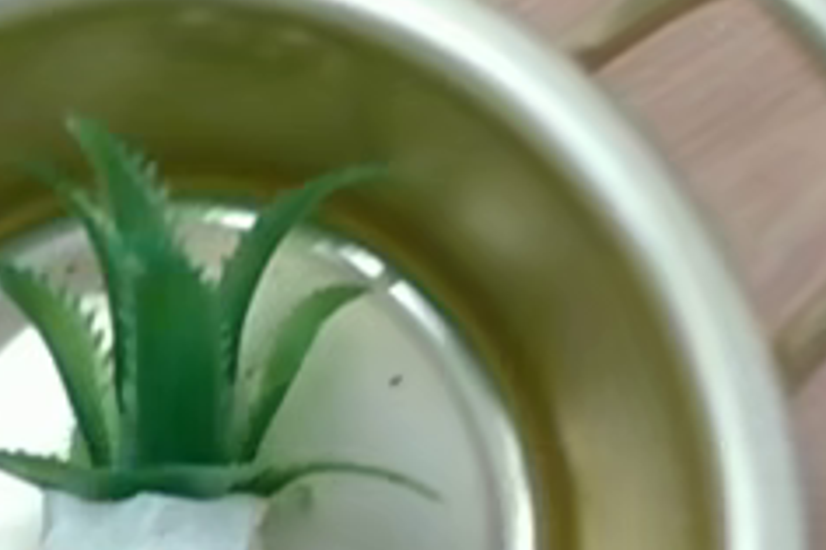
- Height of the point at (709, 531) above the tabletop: 7 centimeters
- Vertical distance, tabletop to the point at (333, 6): 7 centimeters
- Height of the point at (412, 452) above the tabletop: 0 centimeters
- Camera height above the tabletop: 24 centimeters
